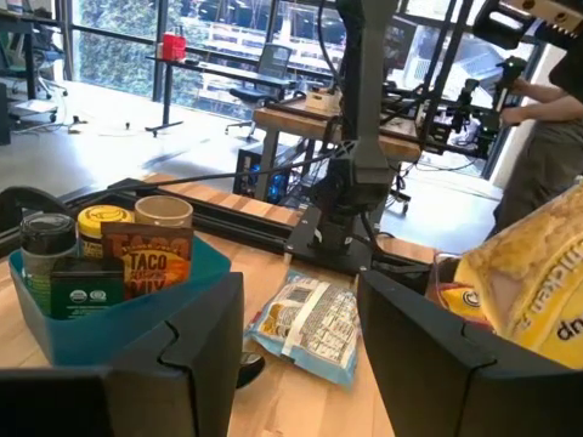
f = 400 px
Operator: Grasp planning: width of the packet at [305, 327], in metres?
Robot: About 0.100 m.
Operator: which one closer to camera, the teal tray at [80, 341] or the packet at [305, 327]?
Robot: The teal tray.
